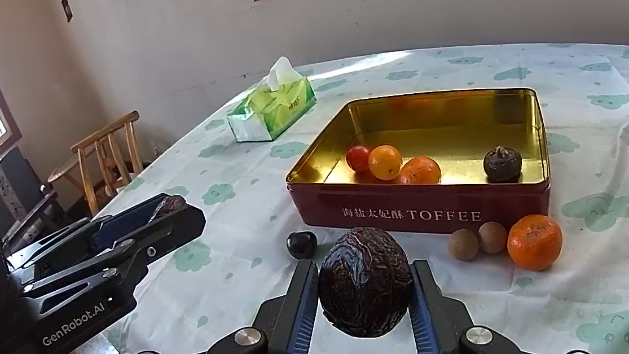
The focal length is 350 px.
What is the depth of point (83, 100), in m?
2.078
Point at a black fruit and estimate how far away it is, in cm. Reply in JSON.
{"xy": [365, 272], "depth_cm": 10.2}
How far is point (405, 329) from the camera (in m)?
0.222
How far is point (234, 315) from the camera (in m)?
0.268
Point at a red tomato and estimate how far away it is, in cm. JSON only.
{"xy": [356, 156], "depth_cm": 37.9}
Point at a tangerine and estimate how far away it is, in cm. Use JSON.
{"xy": [534, 240], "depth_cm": 21.5}
